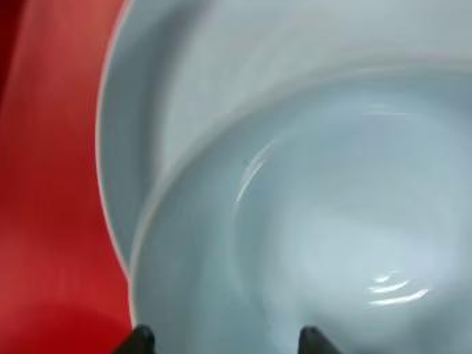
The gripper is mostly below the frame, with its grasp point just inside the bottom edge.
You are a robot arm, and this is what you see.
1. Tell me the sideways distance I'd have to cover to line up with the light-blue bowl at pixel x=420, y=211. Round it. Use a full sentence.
The left/right gap between the gripper fingers and the light-blue bowl at pixel x=420, y=211 measures 6 centimetres to the right.
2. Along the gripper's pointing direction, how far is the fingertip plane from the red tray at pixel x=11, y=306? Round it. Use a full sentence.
In the gripper's forward direction, the gap from the tips to the red tray at pixel x=11, y=306 measures 8 centimetres.
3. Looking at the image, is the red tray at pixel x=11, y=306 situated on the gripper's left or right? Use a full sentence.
To grasp the red tray at pixel x=11, y=306, the jaws have to slide left.
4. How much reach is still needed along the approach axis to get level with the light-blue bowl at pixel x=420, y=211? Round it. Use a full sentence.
Along where the gripper points, the separation between its tips and the light-blue bowl at pixel x=420, y=211 is 5 centimetres.
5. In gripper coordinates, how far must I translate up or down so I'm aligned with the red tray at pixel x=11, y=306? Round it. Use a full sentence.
For the arm to point straight at the red tray at pixel x=11, y=306, its up/down shift in the gripper's own frame is 5 centimetres down.
